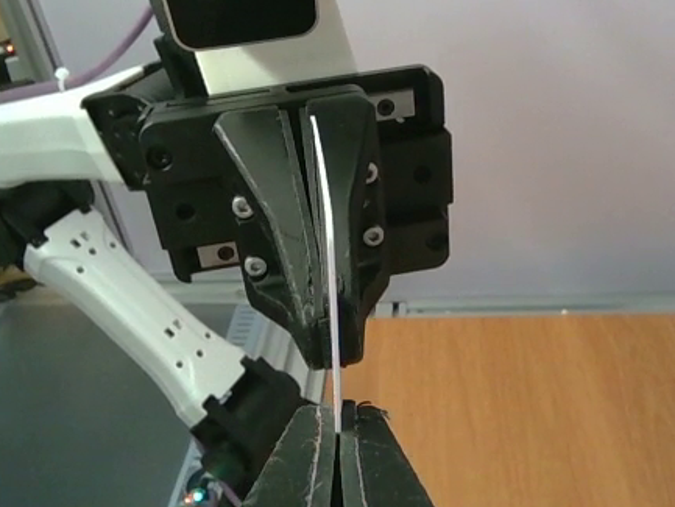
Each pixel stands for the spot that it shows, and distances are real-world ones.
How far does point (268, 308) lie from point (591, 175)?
602mm

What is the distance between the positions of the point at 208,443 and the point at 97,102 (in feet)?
0.97

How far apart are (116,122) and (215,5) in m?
0.17

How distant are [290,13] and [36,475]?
62.5cm

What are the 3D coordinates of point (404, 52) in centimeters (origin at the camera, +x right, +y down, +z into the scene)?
(6.9, -20.8, 62.3)

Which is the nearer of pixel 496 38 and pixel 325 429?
pixel 325 429

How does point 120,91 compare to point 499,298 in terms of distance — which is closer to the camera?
point 120,91

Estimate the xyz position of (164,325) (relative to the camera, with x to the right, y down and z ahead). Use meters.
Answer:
(-0.137, 0.056, 0.487)

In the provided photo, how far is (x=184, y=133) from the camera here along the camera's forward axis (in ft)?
0.60

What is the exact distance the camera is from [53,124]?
0.36 m

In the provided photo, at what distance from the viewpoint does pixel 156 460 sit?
631 millimetres

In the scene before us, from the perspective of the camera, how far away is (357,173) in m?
0.16

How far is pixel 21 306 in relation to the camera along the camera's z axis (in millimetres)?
849

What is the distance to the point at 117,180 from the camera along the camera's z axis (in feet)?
1.15

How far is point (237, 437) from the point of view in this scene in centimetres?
47.9

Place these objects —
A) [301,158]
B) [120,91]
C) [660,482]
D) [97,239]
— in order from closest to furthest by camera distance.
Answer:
[301,158] → [120,91] → [97,239] → [660,482]

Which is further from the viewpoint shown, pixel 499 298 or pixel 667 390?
pixel 499 298

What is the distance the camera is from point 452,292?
816 mm

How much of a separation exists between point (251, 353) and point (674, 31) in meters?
0.56

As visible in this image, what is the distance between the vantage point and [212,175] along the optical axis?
19.1 centimetres

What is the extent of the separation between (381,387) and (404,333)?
0.276 ft

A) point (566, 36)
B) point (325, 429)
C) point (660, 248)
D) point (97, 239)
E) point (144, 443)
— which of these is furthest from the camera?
point (660, 248)

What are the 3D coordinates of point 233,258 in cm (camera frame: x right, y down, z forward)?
(-3.7, 0.2, 21.9)
